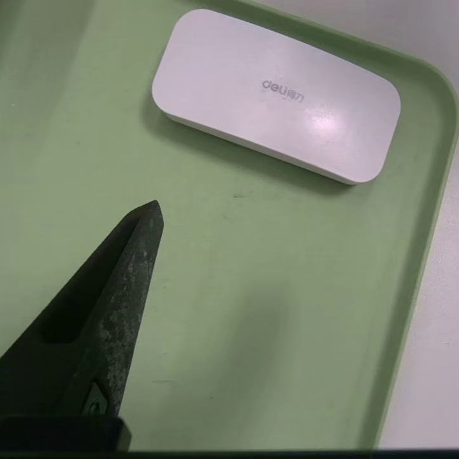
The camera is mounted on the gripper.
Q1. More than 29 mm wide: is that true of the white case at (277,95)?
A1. Yes

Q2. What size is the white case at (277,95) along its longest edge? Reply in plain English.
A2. In the real world, the longest dimension of the white case at (277,95) is about 13.1 cm.

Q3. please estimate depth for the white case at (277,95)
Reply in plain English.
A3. From the viewpoint of this photo, the white case at (277,95) is 21.4 cm away.

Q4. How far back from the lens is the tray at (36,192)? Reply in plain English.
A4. The estimated depth of the tray at (36,192) from the camera is 23.0 cm.

